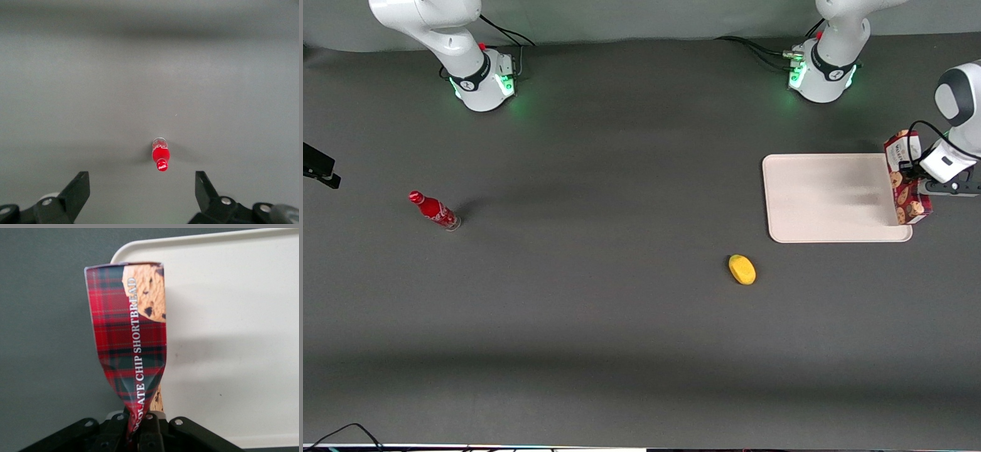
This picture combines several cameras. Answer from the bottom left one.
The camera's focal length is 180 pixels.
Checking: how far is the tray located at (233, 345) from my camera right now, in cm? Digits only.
22.3
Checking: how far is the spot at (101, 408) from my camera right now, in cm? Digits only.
25.0
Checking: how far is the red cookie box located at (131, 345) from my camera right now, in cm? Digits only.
10.2
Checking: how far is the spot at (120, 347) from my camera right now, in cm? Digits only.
10.2
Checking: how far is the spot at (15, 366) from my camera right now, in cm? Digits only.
23.7
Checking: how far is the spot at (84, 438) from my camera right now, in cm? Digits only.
10.1
